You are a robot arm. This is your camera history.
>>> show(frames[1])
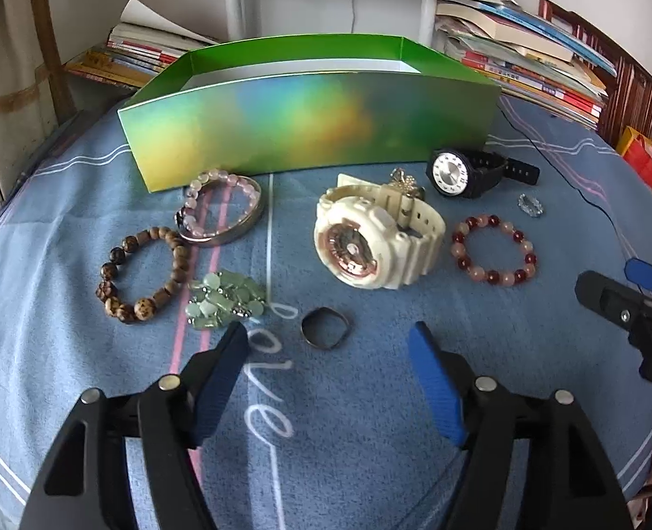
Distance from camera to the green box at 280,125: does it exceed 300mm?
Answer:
No
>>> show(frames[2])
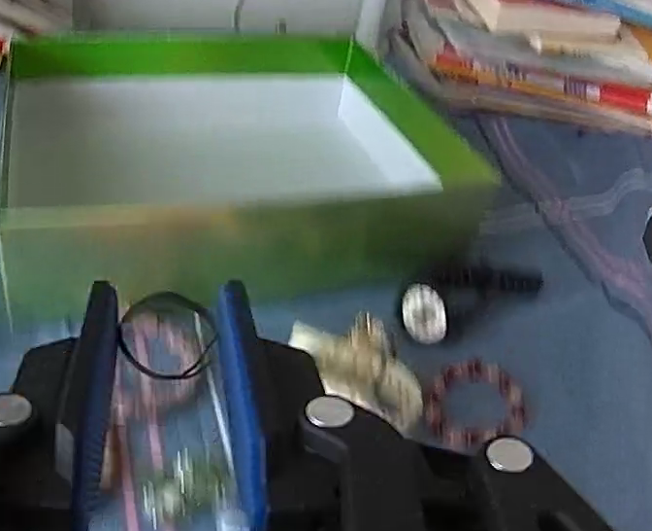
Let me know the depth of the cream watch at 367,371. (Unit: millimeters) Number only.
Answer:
294
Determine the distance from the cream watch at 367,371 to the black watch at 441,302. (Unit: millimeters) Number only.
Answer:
61
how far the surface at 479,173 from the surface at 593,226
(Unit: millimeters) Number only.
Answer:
179
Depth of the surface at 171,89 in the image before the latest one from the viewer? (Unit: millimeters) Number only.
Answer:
216
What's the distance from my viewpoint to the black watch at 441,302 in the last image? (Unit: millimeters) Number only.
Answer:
325
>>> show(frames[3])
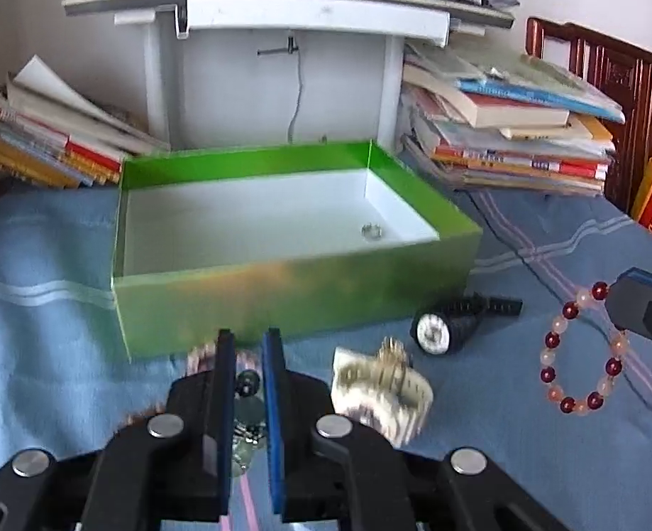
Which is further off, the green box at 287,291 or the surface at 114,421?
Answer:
green box at 287,291
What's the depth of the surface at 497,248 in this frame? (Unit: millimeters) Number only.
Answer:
455
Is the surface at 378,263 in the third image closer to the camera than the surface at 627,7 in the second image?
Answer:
Yes
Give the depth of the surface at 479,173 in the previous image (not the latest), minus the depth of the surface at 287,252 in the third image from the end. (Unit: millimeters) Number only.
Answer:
199
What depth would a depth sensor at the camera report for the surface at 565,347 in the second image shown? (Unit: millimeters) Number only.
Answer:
360
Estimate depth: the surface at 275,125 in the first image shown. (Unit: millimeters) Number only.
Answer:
169
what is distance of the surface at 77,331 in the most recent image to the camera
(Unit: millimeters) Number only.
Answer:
293
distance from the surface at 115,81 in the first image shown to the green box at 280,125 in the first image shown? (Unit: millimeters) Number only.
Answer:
415
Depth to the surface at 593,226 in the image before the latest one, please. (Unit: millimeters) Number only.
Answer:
471
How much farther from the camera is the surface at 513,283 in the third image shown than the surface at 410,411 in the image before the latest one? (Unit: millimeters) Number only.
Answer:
136
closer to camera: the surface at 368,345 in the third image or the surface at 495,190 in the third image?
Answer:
surface at 368,345 in the third image
